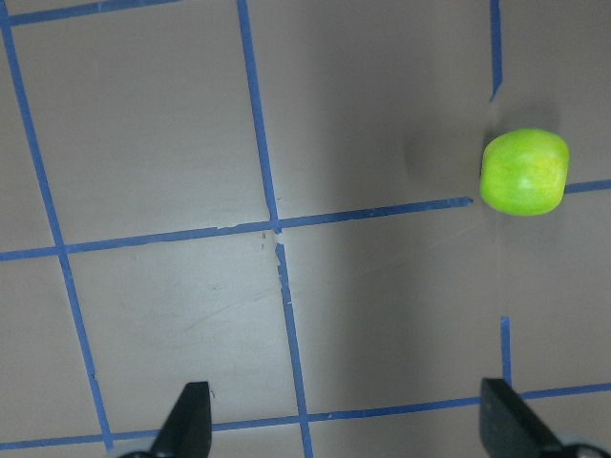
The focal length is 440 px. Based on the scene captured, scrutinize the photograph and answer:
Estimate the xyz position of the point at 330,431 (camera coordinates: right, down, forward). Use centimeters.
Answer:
(2.7, 23.9, 52.7)

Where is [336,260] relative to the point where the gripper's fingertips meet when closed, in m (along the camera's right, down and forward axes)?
(0.019, -0.025, 0.322)

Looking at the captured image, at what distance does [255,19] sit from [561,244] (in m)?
0.394

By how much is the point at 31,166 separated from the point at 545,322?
58.2 centimetres

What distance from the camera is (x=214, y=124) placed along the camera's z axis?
17.86 inches

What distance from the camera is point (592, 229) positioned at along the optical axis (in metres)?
0.470

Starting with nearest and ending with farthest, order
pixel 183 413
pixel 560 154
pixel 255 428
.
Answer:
pixel 183 413
pixel 560 154
pixel 255 428

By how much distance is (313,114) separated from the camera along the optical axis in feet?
1.477

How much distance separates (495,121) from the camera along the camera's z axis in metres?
0.449

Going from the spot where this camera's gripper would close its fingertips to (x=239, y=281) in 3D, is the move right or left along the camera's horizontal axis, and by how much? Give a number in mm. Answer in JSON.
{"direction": "left", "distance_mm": 88}

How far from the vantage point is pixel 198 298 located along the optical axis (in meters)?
0.494

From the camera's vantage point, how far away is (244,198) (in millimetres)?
470

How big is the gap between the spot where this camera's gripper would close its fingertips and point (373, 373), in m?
0.371

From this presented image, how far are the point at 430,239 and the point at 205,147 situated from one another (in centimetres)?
25.6

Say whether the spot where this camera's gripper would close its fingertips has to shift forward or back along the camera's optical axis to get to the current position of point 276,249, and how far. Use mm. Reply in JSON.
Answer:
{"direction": "forward", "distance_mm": 320}

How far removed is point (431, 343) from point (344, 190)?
201 millimetres

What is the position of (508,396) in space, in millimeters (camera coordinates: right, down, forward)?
(59, 48, 129)

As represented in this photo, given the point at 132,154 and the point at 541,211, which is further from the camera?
the point at 132,154

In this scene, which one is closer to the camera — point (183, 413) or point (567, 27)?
point (183, 413)

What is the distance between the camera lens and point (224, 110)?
1.478ft

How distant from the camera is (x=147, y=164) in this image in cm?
46.3

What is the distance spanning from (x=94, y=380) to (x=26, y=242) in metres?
0.176

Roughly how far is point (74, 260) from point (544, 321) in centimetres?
52.4

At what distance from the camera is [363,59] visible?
438 millimetres

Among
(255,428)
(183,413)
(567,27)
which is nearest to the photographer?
(183,413)

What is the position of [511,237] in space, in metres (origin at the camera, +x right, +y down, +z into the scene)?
(0.217, 0.007, 0.473)
